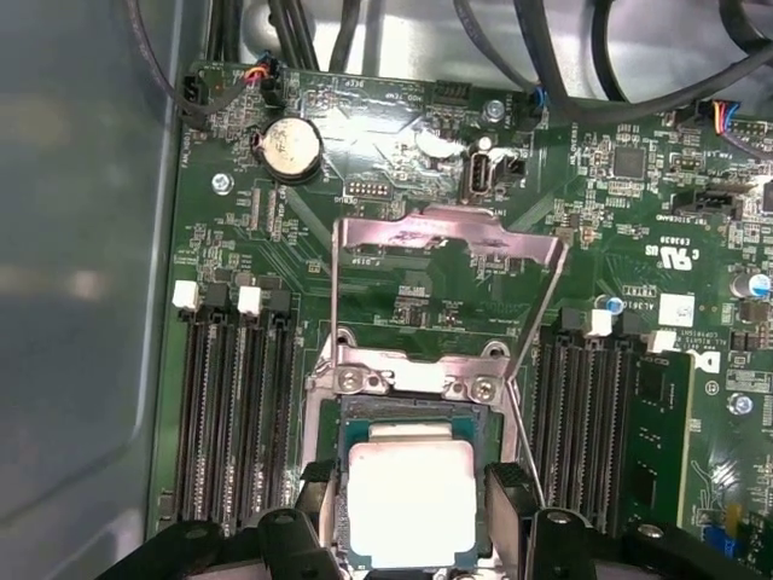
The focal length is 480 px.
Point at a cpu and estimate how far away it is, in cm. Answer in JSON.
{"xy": [404, 515], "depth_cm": 15.7}
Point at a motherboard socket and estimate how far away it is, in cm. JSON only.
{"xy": [418, 361], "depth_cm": 16.5}
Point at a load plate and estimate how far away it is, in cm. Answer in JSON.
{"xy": [448, 237], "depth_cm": 17.1}
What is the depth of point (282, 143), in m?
0.17
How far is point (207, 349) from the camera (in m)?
0.17
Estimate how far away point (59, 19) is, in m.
0.11
